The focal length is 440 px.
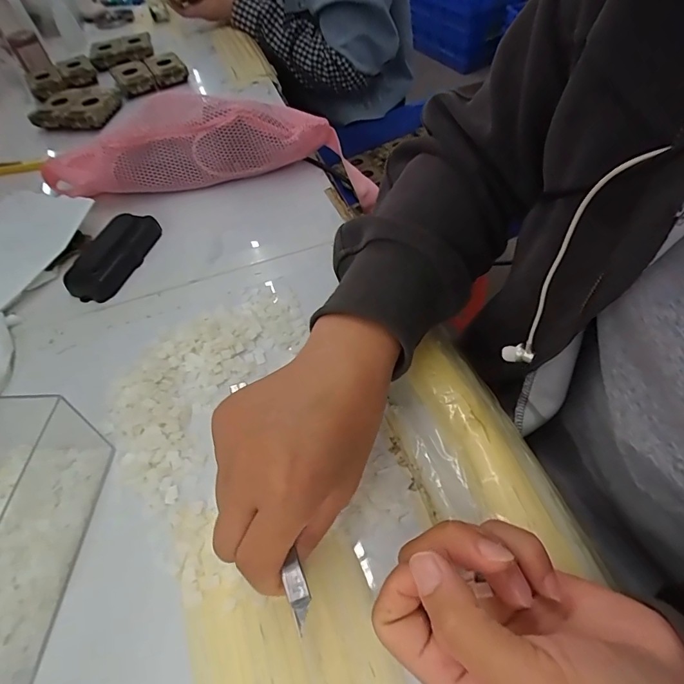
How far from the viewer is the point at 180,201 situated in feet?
1.64

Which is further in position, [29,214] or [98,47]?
[98,47]

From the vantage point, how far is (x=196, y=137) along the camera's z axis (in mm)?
454

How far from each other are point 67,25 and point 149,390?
2.552 ft

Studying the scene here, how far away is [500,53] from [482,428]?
24.7cm

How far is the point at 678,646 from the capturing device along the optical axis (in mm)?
175

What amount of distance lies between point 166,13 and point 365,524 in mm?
1016

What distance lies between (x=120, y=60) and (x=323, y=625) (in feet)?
2.69

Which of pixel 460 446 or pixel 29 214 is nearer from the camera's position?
pixel 460 446

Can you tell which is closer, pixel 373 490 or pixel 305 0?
pixel 373 490

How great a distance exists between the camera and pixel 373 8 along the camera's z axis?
708 millimetres

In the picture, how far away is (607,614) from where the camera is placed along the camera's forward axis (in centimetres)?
19.6

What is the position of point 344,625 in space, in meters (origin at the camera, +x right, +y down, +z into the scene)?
(0.002, 0.157, 0.243)

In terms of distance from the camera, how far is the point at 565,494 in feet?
1.15

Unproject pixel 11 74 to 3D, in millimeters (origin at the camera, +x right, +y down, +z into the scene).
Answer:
(-500, -405, 661)

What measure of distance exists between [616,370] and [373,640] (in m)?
0.21

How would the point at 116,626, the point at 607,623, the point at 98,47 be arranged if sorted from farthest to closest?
the point at 98,47 > the point at 116,626 > the point at 607,623

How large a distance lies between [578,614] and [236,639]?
0.18 meters

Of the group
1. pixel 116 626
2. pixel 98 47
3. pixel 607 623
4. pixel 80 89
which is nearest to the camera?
pixel 607 623

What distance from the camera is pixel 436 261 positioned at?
0.30 meters

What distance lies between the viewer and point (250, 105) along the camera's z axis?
45.2 centimetres

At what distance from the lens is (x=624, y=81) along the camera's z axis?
0.687 feet

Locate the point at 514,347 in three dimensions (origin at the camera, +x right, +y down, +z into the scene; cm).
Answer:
(12.2, 0.4, 31.1)
